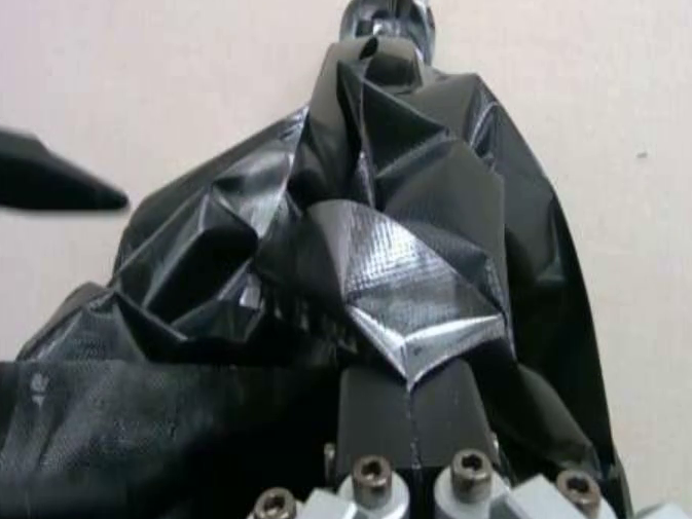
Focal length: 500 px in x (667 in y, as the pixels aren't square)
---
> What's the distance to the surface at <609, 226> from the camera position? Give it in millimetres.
306 mm
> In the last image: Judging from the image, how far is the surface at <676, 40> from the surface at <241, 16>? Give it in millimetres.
294 mm
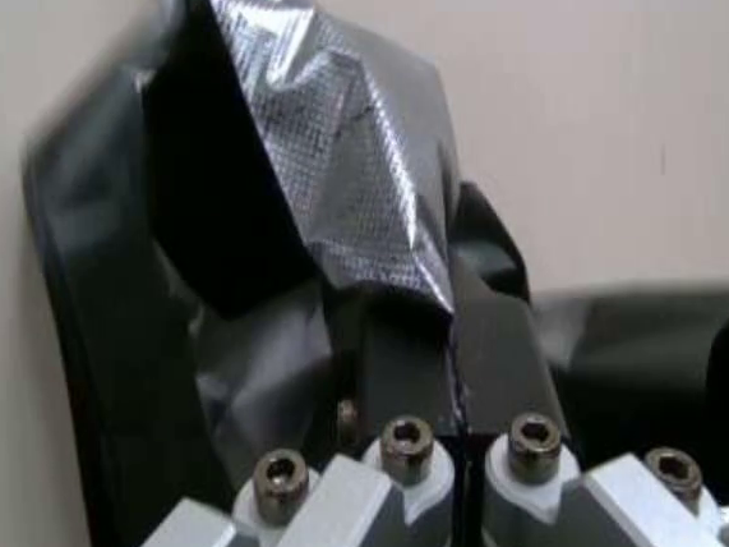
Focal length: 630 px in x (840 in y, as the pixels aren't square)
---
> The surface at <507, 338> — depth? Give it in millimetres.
129 mm
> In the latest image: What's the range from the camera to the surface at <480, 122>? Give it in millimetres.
516 mm
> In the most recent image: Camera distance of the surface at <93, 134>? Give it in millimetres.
346 mm
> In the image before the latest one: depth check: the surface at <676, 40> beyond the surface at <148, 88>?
No
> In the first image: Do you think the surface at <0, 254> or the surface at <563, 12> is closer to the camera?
The surface at <563, 12>
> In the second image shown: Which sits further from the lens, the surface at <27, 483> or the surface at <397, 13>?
The surface at <397, 13>
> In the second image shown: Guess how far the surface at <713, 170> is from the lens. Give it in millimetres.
635 mm
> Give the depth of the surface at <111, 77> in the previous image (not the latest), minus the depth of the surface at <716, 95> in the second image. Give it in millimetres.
-233 mm
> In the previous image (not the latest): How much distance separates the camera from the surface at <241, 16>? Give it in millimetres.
380 mm
